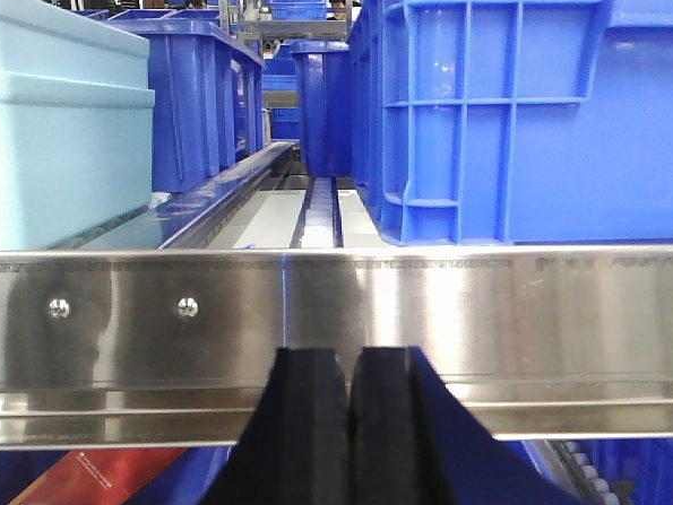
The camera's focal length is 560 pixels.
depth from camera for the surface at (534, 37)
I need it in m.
About 0.293 metres.

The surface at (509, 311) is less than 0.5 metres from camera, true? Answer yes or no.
yes

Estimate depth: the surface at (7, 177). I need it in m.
Close to 0.306 metres.

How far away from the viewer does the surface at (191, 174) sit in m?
Around 0.583 metres.

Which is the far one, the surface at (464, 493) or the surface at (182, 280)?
My answer is the surface at (182, 280).

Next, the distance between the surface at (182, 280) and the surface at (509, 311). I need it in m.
The distance is about 0.153 metres.

